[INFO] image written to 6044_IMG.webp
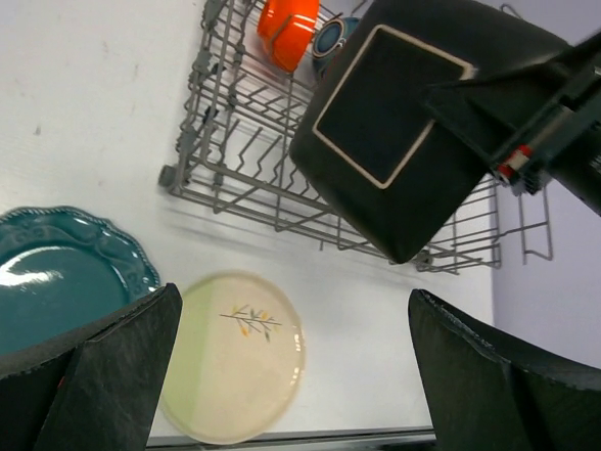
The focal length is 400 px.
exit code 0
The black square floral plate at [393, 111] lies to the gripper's right.
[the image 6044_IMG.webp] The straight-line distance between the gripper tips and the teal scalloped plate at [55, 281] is 14.2 inches.
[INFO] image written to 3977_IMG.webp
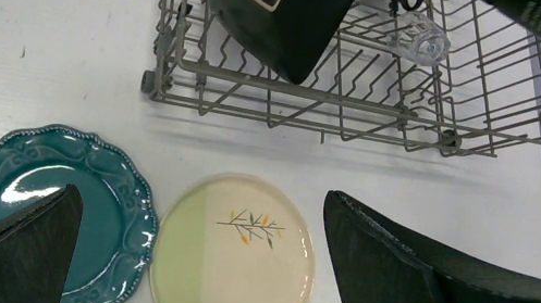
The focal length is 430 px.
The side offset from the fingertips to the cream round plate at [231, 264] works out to 0.8 inches to the right.
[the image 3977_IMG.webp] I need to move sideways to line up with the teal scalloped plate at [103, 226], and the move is 4.6 inches to the left.
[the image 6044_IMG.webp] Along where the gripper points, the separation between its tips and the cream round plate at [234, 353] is 5.4 inches.
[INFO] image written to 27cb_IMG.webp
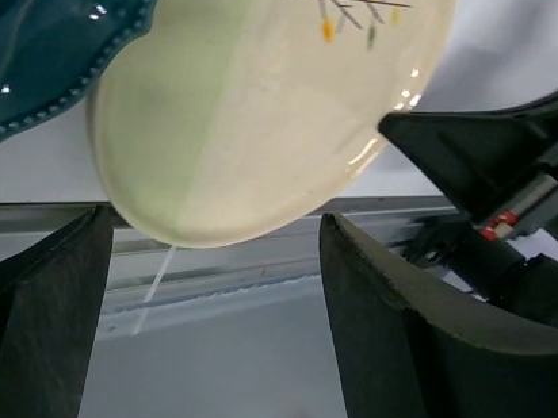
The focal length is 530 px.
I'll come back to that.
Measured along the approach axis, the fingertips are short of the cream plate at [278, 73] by 4.7 inches.
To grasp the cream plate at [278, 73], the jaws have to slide right.
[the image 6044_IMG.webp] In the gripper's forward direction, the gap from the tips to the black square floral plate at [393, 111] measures 7.4 inches.
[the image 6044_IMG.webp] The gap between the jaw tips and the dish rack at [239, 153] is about 17.4 inches.
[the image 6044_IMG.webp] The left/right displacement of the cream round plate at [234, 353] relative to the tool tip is 3.6 inches to the left.
